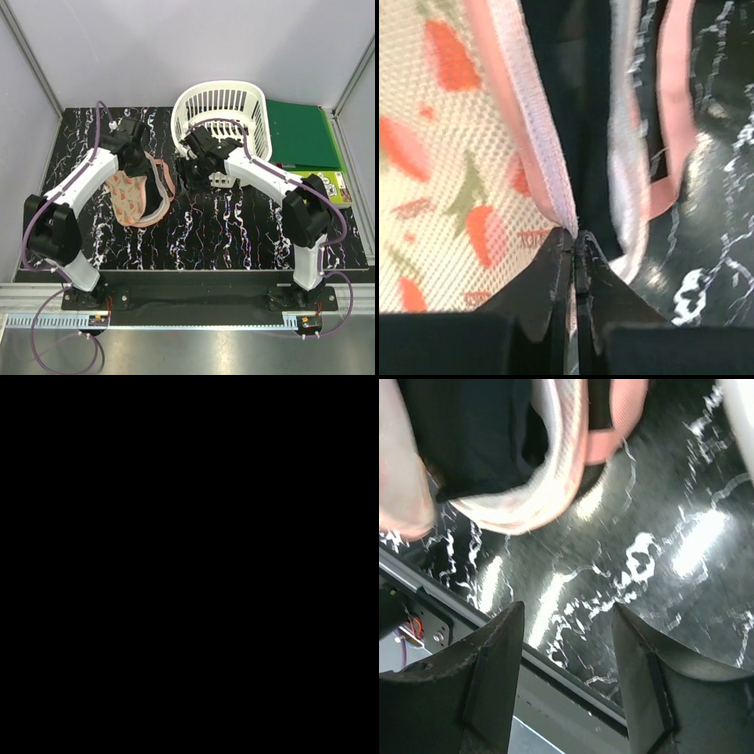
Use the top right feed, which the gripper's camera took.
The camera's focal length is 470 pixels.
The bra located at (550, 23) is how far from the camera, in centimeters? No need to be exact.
22 centimeters.
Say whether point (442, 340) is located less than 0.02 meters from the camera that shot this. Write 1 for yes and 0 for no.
0
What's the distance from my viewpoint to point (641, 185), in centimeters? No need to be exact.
26 centimeters.
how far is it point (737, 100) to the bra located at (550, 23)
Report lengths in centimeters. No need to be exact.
13 centimeters.
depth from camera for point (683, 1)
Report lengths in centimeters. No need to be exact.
25 centimeters.
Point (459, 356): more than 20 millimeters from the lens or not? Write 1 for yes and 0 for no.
1
